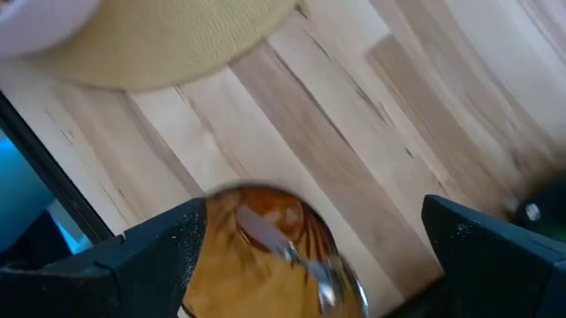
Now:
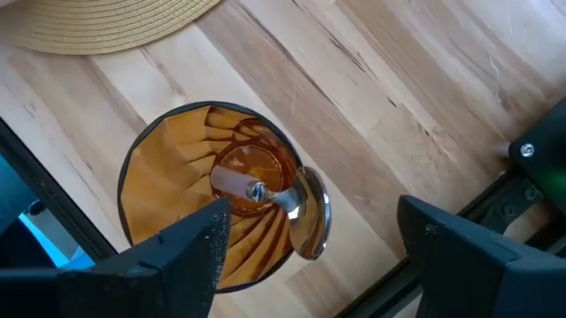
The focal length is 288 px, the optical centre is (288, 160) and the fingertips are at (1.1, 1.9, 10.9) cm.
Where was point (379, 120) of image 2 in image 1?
[395, 168]
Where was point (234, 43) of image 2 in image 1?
[265, 88]
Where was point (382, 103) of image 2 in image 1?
[400, 153]
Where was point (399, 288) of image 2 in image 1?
out of view
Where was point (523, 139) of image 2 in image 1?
[529, 200]
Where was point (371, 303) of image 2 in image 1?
out of view
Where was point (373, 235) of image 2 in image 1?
[381, 273]
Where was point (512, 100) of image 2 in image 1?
[522, 158]
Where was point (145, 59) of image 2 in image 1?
[179, 97]
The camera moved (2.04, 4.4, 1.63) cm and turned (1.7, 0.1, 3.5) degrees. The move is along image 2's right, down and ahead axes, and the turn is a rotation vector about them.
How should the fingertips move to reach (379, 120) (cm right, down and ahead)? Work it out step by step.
In image 1: (395, 168)
Lens distortion: small
With the camera's turn undone = (395, 168) rotated by (-1.7, -0.1, -3.5) degrees = (395, 170)
Parallax in y = 170 - 120 = 50 px
Pixels from centre = 170 - 160 = 10 px
Depth = (focal length * move down - pixels from centre * move ahead) / parallax = (288 * 4.4 - 10 * 1.63) / 50 = (1267.2 - 16.3) / 50 = 1250.9 / 50 = 25.0 cm
Right of the camera = (x - centre x) * depth / focal length = (379 - 288) * 25.0 / 288 = 7.9 cm
Down from the camera = (y - centre y) * depth / focal length = (120 - 160) * 25.0 / 288 = -3.5 cm
From the fingertips = (right, down, depth) - fingertips = (7.9, -3.5, 25.0) - (1.1, 1.9, 10.9) = (6.8, -5.4, 14.1) cm
Between the fingers? no
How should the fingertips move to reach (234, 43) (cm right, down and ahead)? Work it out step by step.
In image 1: (265, 88)
Lens distortion: small
With the camera's turn undone = (265, 88) rotated by (-1.7, -0.1, -3.5) degrees = (261, 99)
Parallax in y = 99 - 43 = 56 px
Pixels from centre = 99 - 160 = -61 px
Depth = (focal length * move down - pixels from centre * move ahead) / parallax = (288 * 4.4 - (-61) * 1.63) / 56 = (1267.2 - (-99.43)) / 56 = 1366.63 / 56 = 24.4 cm
Right of the camera = (x - centre x) * depth / focal length = (234 - 288) * 24.4 / 288 = -4.6 cm
Down from the camera = (y - centre y) * depth / focal length = (43 - 160) * 24.4 / 288 = -9.9 cm
From the fingertips = (right, down, depth) - fingertips = (-4.6, -9.9, 24.4) - (1.1, 1.9, 10.9) = (-5.7, -11.8, 13.5) cm
Between the fingers? no
